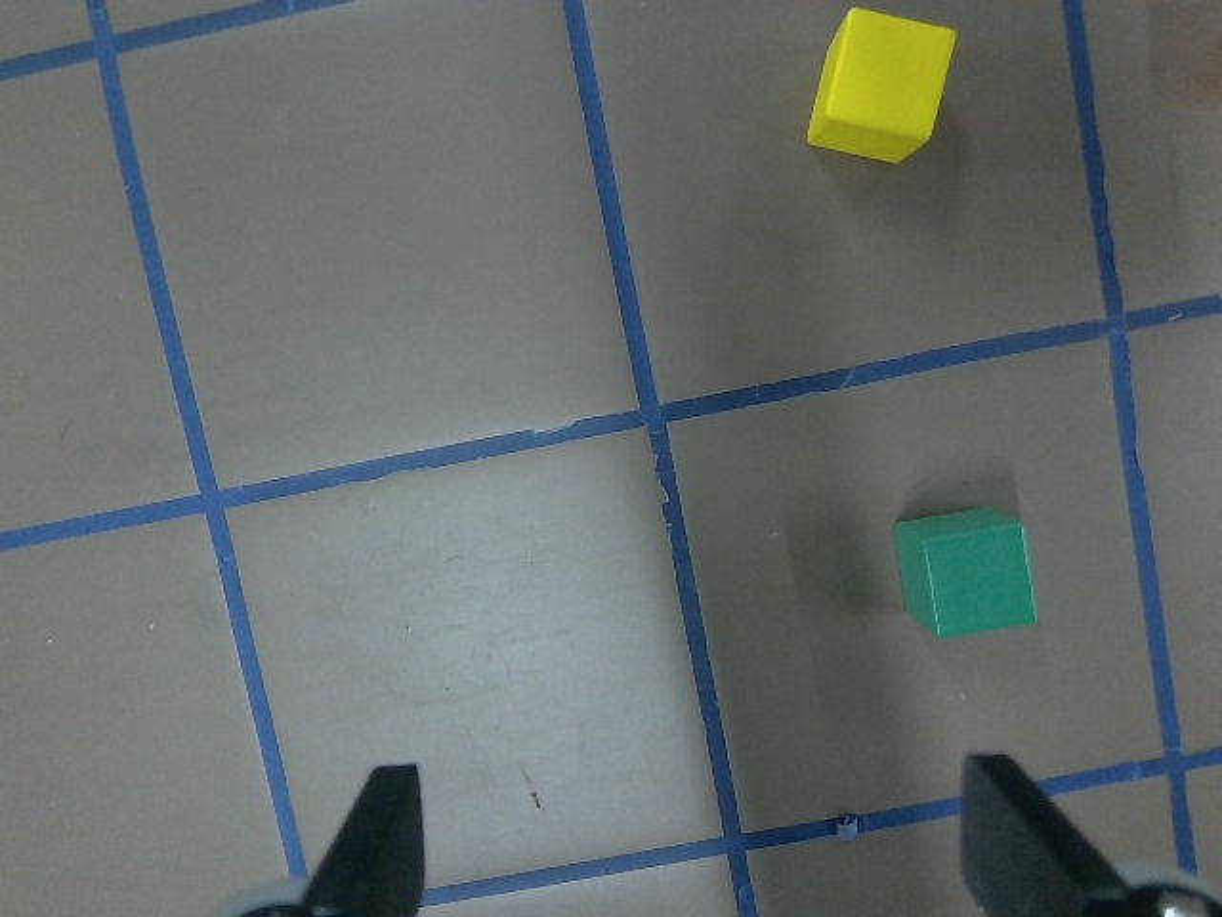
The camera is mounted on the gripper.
Width across the green cube @ (965, 562), please.
A. 3.5 centimeters
B. 6.3 centimeters
B
Please compute the straight-line distance between the yellow cube @ (888, 62) and the green cube @ (965, 562).
A. 23.1 centimeters
B. 11.8 centimeters
C. 45.2 centimeters
A
